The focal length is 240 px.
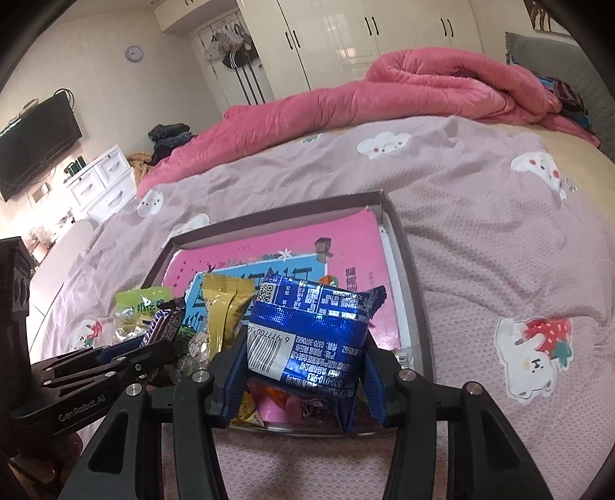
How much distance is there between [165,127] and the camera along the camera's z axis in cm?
163.6

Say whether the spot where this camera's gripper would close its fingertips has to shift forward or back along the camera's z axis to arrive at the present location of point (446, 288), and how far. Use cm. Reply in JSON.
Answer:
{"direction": "forward", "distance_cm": 3.8}

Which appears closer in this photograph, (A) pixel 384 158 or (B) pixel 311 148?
(A) pixel 384 158

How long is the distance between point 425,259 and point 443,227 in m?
0.038

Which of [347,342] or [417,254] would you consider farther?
[417,254]

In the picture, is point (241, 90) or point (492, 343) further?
point (241, 90)

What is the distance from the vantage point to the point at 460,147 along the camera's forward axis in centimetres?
29.0

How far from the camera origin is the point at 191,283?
0.270 meters

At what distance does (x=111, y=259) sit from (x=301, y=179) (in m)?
0.437

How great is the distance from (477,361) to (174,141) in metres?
2.281

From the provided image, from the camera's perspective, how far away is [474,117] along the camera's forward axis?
44.0 centimetres

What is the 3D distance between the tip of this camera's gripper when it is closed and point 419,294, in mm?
80

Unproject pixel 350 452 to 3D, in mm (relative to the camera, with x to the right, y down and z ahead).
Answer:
(29, 114, 113)

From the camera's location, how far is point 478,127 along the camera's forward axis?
320 millimetres

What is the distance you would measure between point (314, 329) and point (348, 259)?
13.6 centimetres

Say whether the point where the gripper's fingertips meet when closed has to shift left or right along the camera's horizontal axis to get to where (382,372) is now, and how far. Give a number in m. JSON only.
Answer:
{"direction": "right", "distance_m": 0.028}

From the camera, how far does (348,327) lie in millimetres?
94

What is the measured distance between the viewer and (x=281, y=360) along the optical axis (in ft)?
0.306

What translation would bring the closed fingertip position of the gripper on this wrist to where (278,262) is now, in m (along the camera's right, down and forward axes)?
(-0.029, -0.043, 0.118)

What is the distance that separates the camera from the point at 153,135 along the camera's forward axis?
63.05 inches

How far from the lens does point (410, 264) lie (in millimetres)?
167

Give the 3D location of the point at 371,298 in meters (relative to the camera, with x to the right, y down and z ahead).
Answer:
(0.030, 0.013, 0.103)

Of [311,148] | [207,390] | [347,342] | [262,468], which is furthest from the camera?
[311,148]

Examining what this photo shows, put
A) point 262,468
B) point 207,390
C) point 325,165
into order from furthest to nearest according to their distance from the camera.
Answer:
point 325,165 → point 262,468 → point 207,390

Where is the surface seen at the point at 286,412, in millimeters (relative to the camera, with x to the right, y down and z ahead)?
(-12, 98, 140)

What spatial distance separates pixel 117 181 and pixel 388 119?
1.601 m

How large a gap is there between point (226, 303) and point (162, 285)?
210mm
